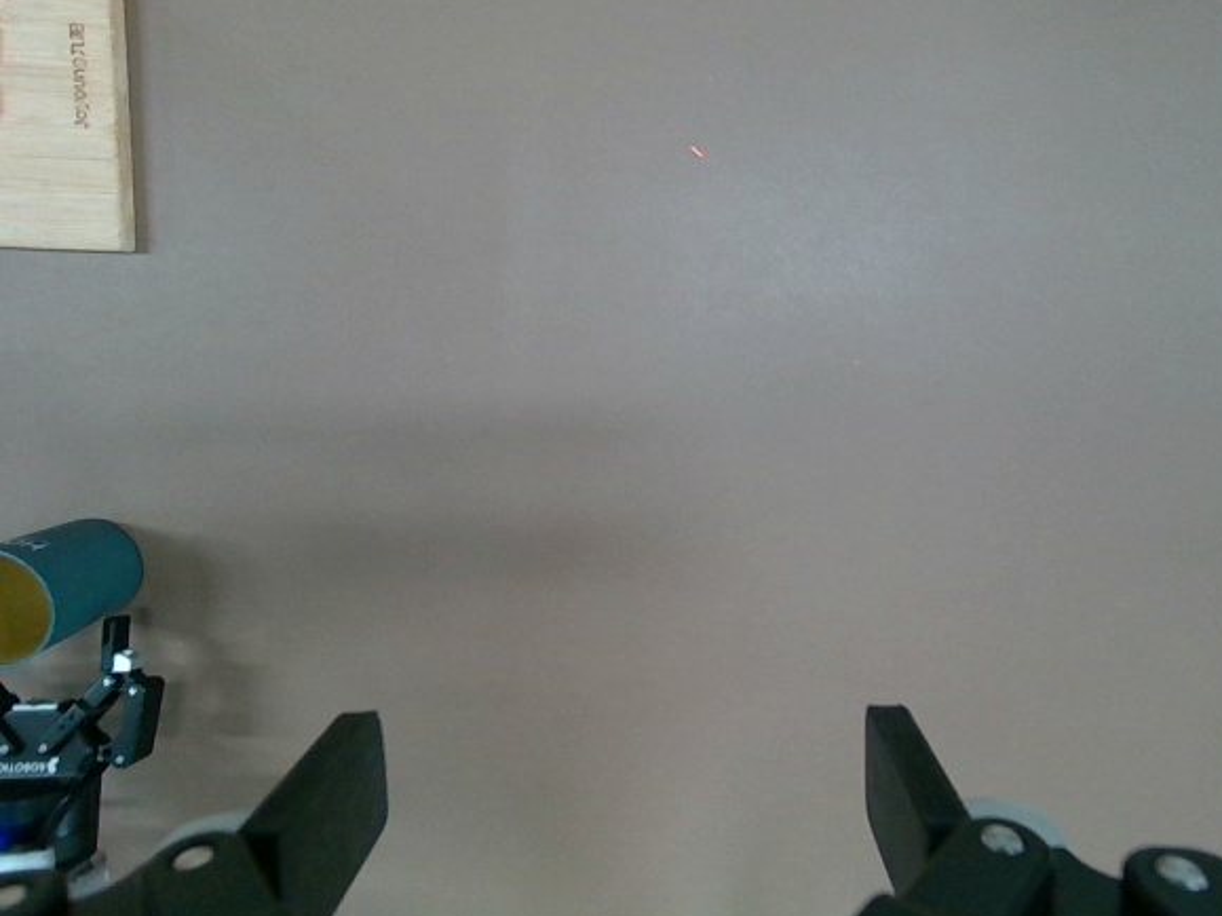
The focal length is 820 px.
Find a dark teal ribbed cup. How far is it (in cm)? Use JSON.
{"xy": [68, 575], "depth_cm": 54.9}
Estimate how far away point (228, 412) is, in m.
0.618
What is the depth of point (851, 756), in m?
0.658
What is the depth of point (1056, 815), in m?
0.666
